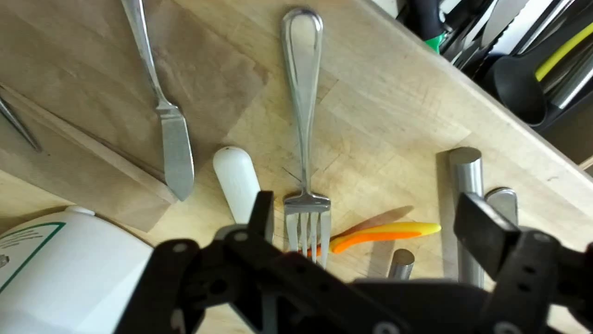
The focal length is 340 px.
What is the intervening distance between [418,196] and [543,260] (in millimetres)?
194

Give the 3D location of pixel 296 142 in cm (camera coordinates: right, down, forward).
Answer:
(-0.2, -2.0, 25.6)

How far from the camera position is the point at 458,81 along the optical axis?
22.1 cm

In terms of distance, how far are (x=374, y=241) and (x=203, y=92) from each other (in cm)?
20.9

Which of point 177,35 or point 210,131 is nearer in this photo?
point 177,35

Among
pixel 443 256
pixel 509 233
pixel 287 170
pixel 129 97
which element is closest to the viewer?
pixel 509 233

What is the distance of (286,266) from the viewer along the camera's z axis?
0.092m

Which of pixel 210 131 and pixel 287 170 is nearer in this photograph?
pixel 210 131

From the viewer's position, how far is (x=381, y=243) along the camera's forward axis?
0.329 m

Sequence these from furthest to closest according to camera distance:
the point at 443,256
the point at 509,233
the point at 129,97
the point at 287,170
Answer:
the point at 443,256 > the point at 287,170 > the point at 129,97 > the point at 509,233

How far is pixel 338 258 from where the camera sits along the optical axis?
347mm

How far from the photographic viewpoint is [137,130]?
25.1cm

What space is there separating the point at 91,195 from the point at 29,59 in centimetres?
12.2

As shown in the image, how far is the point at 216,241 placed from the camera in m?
0.121

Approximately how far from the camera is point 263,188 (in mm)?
287

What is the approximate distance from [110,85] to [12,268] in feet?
0.501

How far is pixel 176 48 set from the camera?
0.690ft

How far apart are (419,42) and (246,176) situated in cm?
15.1

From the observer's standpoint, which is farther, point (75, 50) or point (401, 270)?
point (401, 270)

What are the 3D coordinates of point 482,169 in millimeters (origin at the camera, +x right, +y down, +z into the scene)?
(144, 1, 266)

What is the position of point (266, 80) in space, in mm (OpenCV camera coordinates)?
(-21, -58, 224)

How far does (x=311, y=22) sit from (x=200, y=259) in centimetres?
15.0

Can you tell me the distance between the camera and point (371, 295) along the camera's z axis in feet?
0.297
